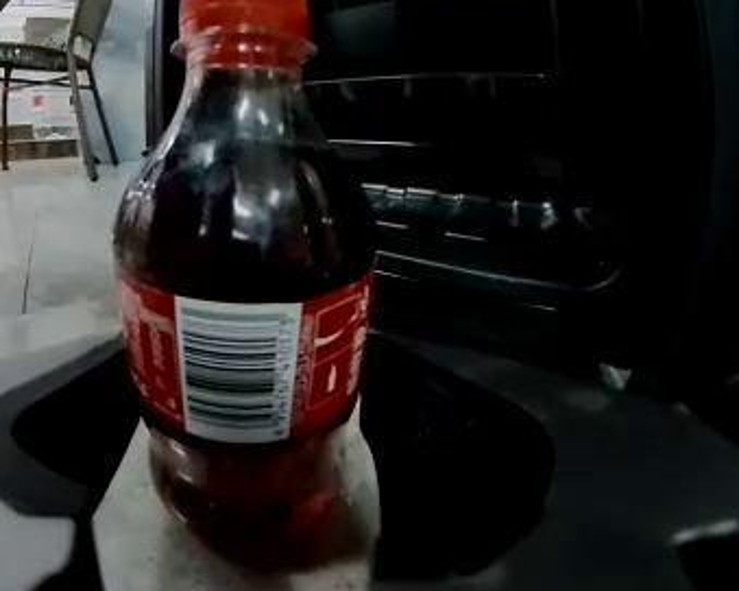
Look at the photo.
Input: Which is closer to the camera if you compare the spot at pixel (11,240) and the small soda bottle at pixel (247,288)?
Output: The small soda bottle at pixel (247,288)
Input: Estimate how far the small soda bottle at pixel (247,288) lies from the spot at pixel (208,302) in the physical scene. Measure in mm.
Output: 8 mm
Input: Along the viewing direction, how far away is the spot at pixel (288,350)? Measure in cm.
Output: 6.6 cm
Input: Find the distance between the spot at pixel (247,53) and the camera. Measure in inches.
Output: 2.0 in
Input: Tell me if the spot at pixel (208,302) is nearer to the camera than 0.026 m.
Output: No
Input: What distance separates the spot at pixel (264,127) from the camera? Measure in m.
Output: 0.057 m
